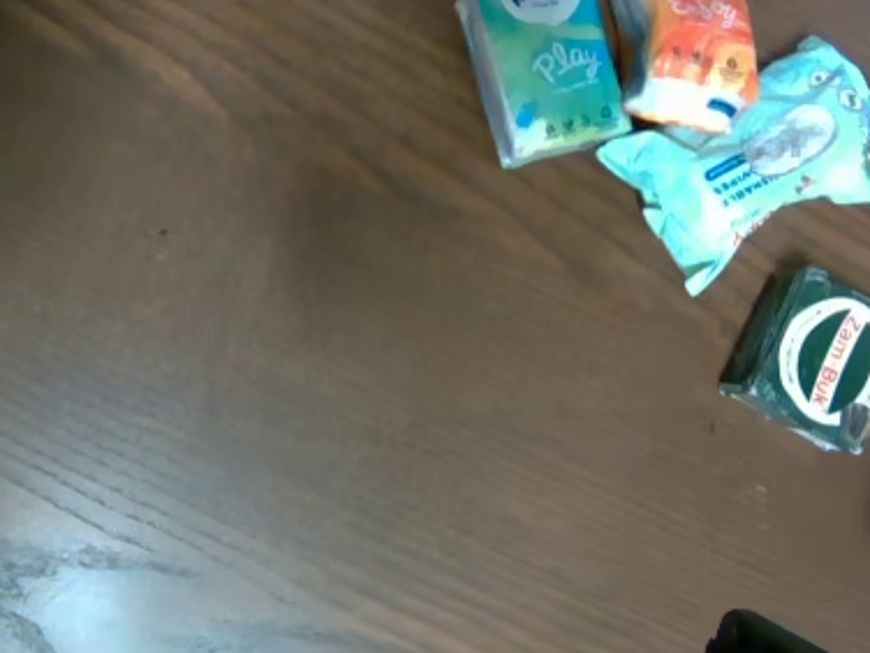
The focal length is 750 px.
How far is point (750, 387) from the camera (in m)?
0.32
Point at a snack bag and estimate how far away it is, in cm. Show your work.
Position in the image: (679, 8)
Opposite edges: (635, 53), (755, 53)
Size in the image = 755 - 635 = 120 px
Physical size ≈ 4.7 cm
Depth = focal length × physical size / size in the image = 750 × 4.7 / 120 = 29.4 cm
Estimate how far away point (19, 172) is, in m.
0.30
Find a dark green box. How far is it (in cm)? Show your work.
Position in the image: (810, 373)
Opposite edges: (784, 422), (855, 292)
Size in the image = √((855 - 784)² + (422 - 292)²) = 148 px
Physical size ≈ 6.5 cm
Depth = focal length × physical size / size in the image = 750 × 6.5 / 148 = 32.9 cm
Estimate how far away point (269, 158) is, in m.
0.32
